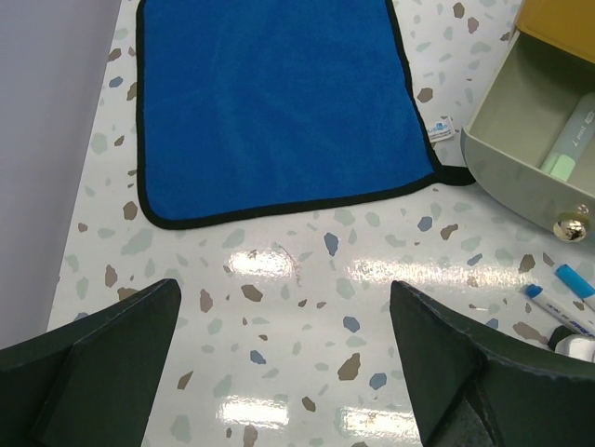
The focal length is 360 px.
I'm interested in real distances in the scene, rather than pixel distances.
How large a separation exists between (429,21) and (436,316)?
0.391 metres

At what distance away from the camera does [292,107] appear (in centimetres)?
36.5

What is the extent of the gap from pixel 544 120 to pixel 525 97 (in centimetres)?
2.9

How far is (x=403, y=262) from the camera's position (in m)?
0.329

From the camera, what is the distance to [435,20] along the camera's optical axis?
0.388m

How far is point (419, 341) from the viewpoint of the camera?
111 millimetres

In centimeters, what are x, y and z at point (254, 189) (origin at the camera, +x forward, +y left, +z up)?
(34.7, 4.7, 3.5)

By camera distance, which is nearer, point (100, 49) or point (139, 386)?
point (139, 386)

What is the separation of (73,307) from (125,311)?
0.285m

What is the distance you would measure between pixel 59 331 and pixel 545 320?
35.5 centimetres

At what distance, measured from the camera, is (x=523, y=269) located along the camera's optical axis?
323 mm

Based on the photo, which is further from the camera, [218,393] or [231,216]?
[231,216]

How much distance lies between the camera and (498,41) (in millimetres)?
379

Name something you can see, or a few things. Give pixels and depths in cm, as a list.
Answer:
- open grey drawer [516, 192]: 28.6 cm

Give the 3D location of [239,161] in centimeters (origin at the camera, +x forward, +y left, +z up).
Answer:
(35.4, 6.2, 6.3)

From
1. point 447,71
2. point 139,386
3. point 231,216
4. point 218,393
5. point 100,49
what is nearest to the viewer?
point 139,386

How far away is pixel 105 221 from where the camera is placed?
1.152 ft

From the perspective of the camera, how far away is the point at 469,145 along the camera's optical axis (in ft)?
0.879
